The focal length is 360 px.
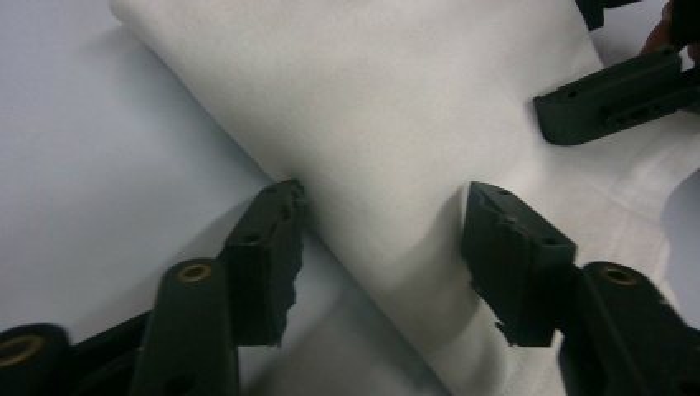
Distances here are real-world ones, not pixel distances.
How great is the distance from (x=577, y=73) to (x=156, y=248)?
164 millimetres

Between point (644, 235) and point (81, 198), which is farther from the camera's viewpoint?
point (644, 235)

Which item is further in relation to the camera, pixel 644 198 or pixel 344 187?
pixel 644 198

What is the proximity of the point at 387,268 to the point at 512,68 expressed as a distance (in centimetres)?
9.0

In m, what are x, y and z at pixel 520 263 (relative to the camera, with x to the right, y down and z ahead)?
(0.034, 0.013, 0.070)

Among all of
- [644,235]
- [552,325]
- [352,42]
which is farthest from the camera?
[644,235]

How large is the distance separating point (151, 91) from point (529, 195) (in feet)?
0.428

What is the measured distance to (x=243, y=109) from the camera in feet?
0.287

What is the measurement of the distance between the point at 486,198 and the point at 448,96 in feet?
0.116

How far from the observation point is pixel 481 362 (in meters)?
0.090

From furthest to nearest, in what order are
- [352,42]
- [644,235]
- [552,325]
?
[644,235], [352,42], [552,325]

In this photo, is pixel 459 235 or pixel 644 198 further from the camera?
pixel 644 198

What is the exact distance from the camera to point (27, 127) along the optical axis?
10.0 cm

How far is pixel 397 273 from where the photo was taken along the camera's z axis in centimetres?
9.0

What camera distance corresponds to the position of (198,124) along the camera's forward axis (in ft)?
0.374

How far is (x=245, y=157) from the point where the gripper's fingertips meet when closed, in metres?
0.046

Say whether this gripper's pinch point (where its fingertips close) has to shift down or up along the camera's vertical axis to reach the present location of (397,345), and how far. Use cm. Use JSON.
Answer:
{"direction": "down", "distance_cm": 3.8}

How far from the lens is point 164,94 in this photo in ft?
0.377

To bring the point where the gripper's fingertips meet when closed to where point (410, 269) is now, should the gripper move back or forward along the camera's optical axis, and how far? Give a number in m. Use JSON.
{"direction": "back", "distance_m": 0.021}

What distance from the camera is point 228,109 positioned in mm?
89

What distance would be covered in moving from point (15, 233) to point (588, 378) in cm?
12.9

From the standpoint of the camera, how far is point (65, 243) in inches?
3.58

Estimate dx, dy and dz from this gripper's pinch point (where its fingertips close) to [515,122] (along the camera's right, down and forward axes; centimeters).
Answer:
(4.9, -2.9, 1.5)

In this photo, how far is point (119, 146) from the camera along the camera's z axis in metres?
0.105

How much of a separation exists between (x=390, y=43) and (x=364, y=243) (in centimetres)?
5.5

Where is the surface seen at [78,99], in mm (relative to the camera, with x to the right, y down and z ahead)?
(-82, -30, 107)

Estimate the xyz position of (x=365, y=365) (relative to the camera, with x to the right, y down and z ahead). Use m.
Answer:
(0.004, 0.046, 0.098)
